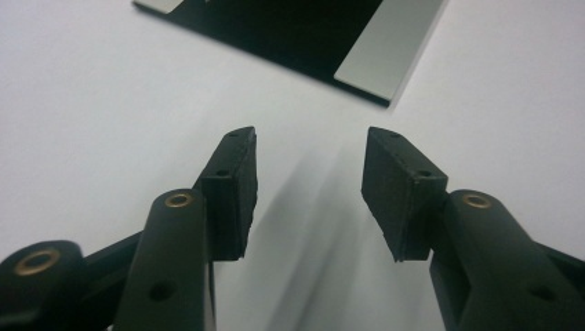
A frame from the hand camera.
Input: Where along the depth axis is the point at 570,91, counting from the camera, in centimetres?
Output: 14.2
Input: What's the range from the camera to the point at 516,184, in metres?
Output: 0.122
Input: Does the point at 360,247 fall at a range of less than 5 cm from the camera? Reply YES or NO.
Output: NO
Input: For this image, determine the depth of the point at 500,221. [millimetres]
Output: 66
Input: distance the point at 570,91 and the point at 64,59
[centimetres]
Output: 25.8
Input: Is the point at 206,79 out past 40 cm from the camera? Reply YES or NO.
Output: NO
